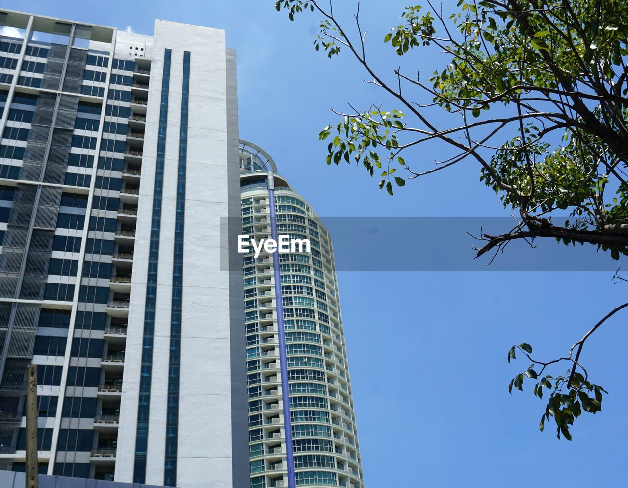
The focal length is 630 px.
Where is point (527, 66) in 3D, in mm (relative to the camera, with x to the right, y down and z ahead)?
(2750, -2285, 8086)

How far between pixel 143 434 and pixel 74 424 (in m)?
4.62

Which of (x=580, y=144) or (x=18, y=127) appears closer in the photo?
(x=580, y=144)

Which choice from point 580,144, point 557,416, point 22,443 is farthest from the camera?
point 22,443

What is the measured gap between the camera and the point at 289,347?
7994cm

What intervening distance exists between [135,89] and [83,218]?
14297mm

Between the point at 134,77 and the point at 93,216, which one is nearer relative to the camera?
the point at 93,216

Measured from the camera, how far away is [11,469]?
37031mm

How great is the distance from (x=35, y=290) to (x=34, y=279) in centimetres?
83

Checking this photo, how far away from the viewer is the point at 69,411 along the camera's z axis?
40.8 meters

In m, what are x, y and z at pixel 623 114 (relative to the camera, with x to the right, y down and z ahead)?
(4.69, -1.97, 9.49)

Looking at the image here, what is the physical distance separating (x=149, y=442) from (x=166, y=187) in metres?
20.9

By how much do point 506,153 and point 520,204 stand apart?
3.99m

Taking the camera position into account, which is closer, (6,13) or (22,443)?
(22,443)

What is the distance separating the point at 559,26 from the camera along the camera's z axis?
9.58 m

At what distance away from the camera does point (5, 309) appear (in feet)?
142

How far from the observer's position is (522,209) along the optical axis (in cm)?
637

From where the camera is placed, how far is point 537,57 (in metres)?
7.20

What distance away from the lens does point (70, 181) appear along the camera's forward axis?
50.4m

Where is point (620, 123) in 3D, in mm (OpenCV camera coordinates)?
(2935, -1151, 6004)

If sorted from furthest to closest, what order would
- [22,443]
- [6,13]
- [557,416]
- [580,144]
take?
[6,13]
[22,443]
[580,144]
[557,416]

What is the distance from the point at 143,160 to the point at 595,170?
158 ft

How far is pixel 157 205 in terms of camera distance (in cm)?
5041
